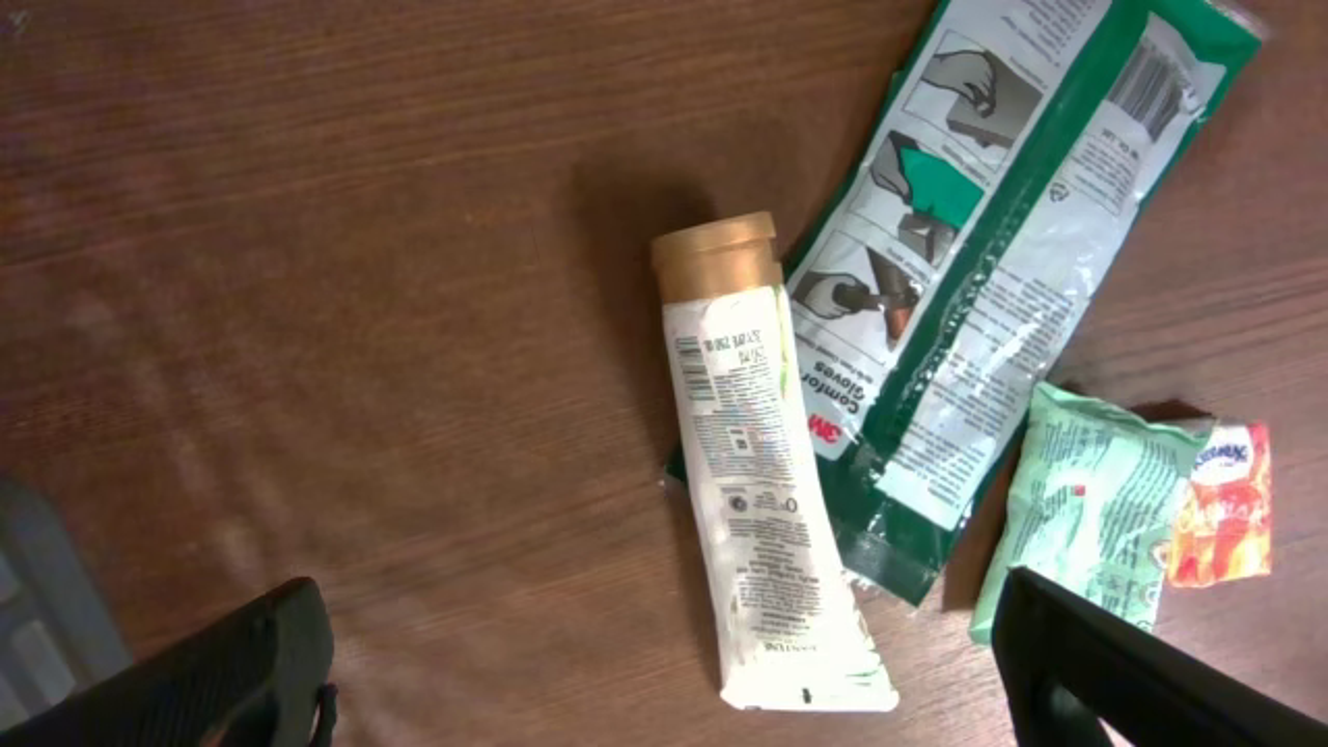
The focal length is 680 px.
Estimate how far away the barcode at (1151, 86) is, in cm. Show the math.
Actual span ≈ 3.0 cm
Edge pixels: (1129, 112), (1172, 62)
Span in the image = √((1172 - 1129)² + (112 - 62)²) = 66 px
Depth = focal length × actual span / span in the image = 680 × 3.0 / 66 = 30.9 cm
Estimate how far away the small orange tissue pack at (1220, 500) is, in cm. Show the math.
Actual span ≈ 7.5 cm
Edge pixels: (1220, 424), (1220, 579)
Span in the image = 579 - 424 = 155 px
Depth = focal length × actual span / span in the image = 680 × 7.5 / 155 = 32.9 cm
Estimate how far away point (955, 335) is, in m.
0.297
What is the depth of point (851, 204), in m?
0.283
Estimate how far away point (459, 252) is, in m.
0.272
